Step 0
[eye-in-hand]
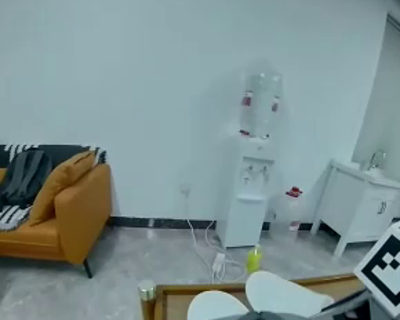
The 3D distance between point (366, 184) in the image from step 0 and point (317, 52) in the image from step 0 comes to 1.13 m.
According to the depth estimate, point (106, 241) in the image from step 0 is 1.46 m from the camera.
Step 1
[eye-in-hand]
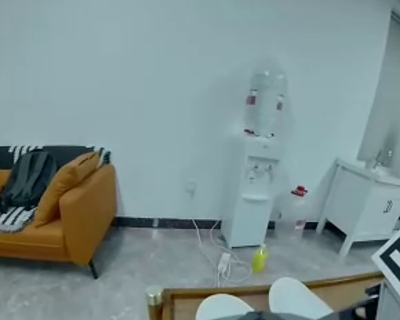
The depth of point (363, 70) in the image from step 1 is 1.49 m.
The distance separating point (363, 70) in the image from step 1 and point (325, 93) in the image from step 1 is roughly 0.47 m.
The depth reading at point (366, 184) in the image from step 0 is 1.28 m.
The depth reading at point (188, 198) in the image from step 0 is 1.68 m.
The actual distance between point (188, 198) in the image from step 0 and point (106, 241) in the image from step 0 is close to 0.71 m.
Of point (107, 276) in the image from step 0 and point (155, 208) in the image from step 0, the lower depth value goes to point (107, 276) in the image from step 0.
